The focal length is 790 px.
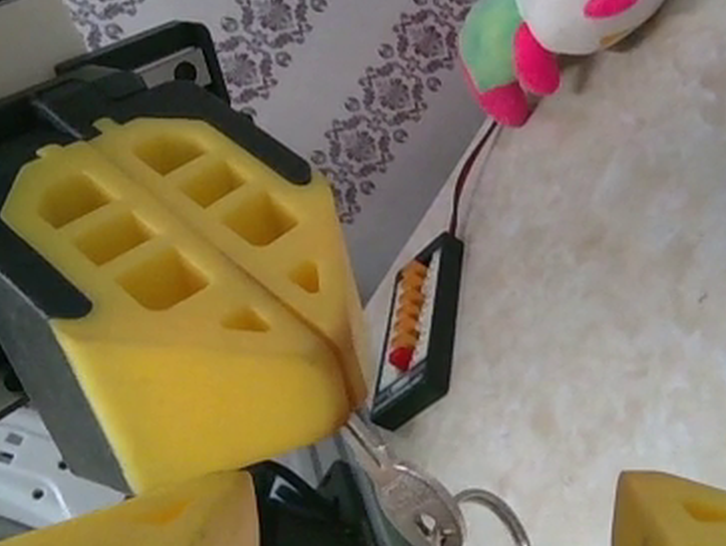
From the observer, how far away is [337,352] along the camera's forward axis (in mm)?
114

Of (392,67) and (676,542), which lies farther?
(392,67)

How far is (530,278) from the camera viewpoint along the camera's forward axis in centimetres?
49.6

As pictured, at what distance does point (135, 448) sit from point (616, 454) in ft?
0.919

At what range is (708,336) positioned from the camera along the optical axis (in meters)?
0.337

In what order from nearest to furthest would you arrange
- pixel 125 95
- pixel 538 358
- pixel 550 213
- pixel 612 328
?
pixel 125 95 < pixel 612 328 < pixel 538 358 < pixel 550 213

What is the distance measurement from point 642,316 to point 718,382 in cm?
6.7

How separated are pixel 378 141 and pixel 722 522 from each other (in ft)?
2.285

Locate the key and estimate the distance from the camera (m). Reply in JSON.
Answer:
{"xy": [396, 486], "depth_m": 0.121}

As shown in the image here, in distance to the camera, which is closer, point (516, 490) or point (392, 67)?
point (516, 490)

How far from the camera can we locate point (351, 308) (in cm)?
12.3

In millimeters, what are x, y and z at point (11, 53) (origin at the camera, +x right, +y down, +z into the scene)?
(-66, -41, 151)

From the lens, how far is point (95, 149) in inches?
5.37

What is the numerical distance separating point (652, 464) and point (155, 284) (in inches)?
10.75

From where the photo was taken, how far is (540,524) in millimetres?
376

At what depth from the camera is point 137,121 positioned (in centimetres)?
14.3

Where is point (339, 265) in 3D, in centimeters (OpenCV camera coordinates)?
(-0.3, -0.1, 12.4)

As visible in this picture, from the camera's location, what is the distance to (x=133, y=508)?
0.084m
